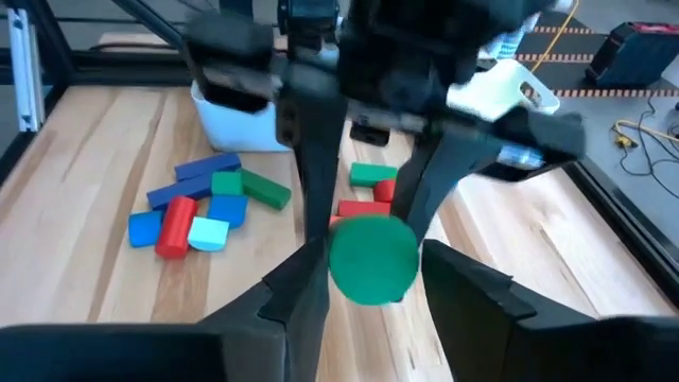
Sweeping left in the camera image, does the gripper travel away from or toward the red cylinder @ (183, 207)?
toward
Taking the red cylinder @ (183, 207) as zero, is the gripper's sideways error toward the camera's right or left?
right
